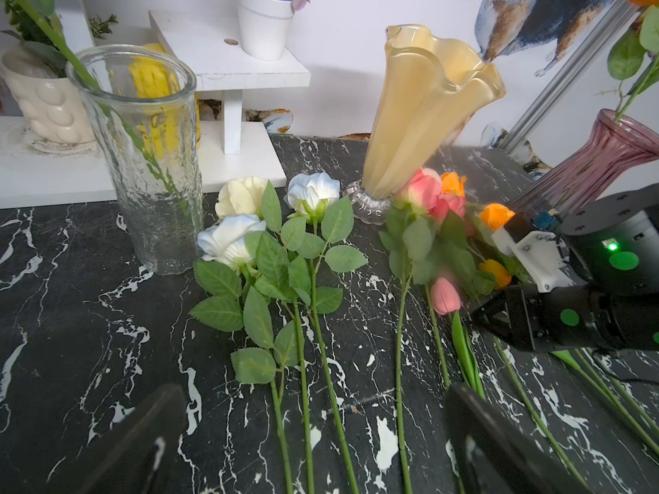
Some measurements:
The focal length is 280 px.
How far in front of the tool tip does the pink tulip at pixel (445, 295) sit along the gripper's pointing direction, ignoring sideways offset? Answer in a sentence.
Along the tool axis, the pink tulip at pixel (445, 295) sits beyond the tool tip by 22.8 cm.
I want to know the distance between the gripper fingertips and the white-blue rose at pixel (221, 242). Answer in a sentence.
The straight-line distance between the gripper tips and the white-blue rose at pixel (221, 242) is 24.1 cm.
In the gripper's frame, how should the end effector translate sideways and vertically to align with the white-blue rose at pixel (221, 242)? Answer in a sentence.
In the gripper's own frame, pointing the fingers straight at the white-blue rose at pixel (221, 242) calls for a shift of 10.4 cm to the left and 5.0 cm down.
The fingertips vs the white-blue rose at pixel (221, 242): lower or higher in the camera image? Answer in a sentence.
The fingertips are lower in the camera image.
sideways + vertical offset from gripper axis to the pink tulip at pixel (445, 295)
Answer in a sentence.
The sideways and vertical offset from the gripper's axis to the pink tulip at pixel (445, 295) is 16.6 cm to the right and 13.1 cm down.
